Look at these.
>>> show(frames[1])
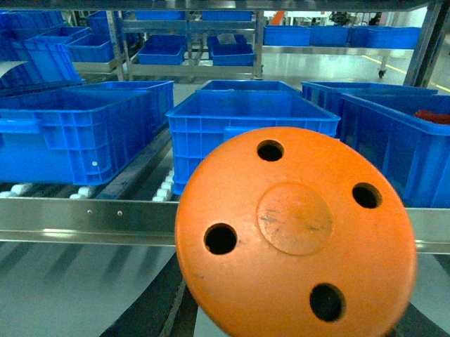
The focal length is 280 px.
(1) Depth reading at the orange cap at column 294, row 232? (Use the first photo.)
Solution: The depth is 3.0 inches.
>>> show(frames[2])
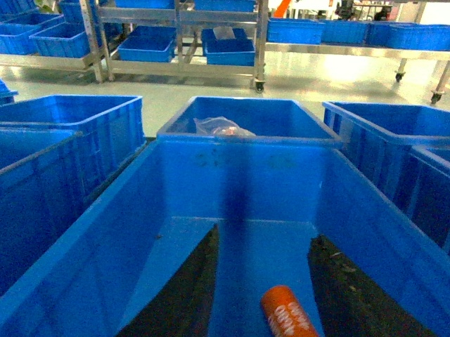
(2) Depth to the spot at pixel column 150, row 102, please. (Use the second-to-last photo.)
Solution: The spot at pixel column 150, row 102 sits about 36.7 inches away.
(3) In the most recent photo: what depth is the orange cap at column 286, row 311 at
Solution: Around 12.8 inches.
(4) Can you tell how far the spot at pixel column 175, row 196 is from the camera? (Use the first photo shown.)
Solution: That's 24.6 inches.
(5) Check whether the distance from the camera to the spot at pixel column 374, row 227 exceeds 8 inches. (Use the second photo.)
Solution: yes
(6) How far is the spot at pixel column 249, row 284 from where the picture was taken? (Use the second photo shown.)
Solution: Maybe 16.3 inches.
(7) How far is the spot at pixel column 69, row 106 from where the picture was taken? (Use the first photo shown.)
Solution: It's 37.5 inches away.
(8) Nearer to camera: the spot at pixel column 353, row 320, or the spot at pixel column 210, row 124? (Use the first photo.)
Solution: the spot at pixel column 353, row 320
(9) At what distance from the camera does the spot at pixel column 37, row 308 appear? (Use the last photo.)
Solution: Estimated at 7.5 inches.
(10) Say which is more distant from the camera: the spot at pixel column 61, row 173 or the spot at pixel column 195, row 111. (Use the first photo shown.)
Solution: I'd go with the spot at pixel column 195, row 111.
